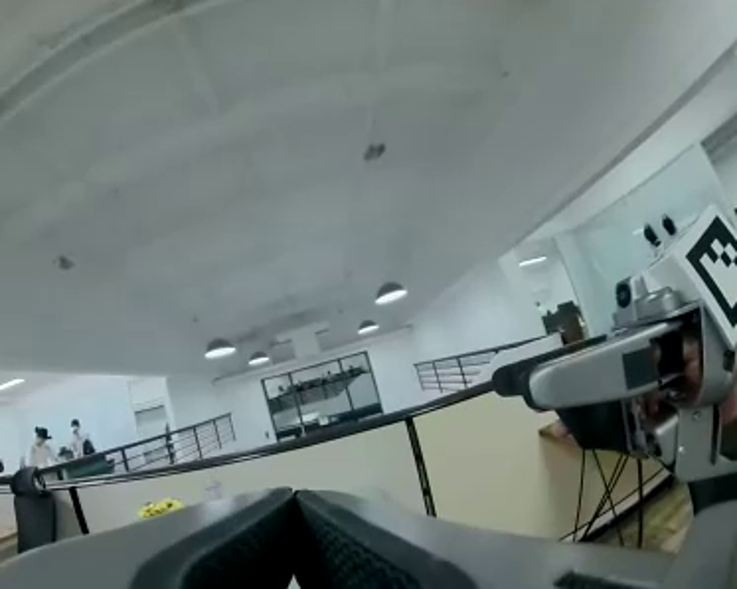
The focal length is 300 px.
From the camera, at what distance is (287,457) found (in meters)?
1.15

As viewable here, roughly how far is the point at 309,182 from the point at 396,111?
118.9 cm

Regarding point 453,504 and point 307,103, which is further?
point 307,103

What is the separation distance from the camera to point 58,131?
4.825ft

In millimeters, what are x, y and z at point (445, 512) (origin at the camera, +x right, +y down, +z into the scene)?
(405, 970, 1170)

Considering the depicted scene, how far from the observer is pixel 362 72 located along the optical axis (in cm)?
240.3

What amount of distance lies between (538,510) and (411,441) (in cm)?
78.8

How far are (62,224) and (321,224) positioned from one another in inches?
124.72

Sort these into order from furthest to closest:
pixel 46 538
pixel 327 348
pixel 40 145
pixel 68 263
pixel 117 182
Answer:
pixel 327 348 > pixel 117 182 > pixel 68 263 > pixel 40 145 > pixel 46 538

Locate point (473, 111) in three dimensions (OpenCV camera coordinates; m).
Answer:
(1.152, -1.908, 3.019)

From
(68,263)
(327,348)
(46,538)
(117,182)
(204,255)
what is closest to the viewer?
(46,538)

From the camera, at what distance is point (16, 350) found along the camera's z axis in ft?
5.35

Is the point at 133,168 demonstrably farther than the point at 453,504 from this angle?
Yes

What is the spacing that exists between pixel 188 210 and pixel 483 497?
143.34 inches

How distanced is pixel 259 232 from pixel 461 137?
2656 millimetres

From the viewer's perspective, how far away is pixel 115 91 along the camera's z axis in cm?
157.1

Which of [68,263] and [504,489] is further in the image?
[68,263]

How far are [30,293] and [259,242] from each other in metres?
2.96

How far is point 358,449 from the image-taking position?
120.4 cm

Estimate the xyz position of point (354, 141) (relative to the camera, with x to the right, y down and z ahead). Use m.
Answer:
(-0.091, -1.589, 3.030)

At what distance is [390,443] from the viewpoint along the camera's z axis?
1.23m

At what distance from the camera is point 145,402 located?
4.72 meters

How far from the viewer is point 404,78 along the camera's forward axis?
255.7 centimetres
